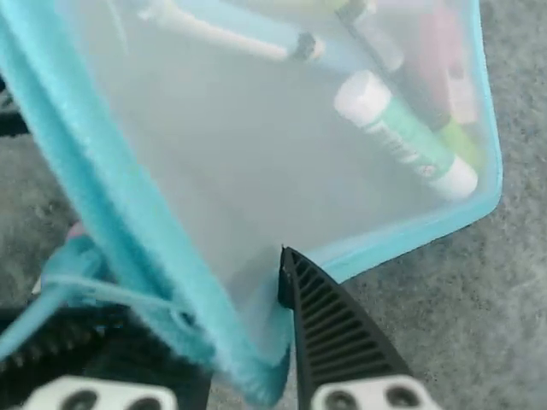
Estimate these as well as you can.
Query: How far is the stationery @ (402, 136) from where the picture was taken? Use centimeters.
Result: 18 cm
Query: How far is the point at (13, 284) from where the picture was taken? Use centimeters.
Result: 17 cm
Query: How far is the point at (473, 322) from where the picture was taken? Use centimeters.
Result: 20 cm
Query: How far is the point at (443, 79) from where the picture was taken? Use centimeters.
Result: 21 cm
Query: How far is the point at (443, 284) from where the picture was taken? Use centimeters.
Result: 20 cm
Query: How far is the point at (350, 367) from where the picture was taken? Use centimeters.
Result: 8 cm
